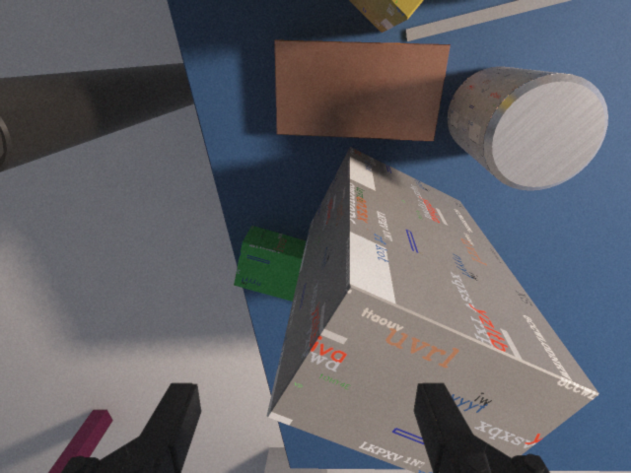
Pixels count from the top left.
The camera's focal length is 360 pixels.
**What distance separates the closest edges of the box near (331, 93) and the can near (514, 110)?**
0.5 in

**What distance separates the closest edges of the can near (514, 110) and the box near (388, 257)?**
1.8 in

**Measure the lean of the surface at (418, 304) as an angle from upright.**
0 deg

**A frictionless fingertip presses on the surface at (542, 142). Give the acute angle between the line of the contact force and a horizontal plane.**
90 deg

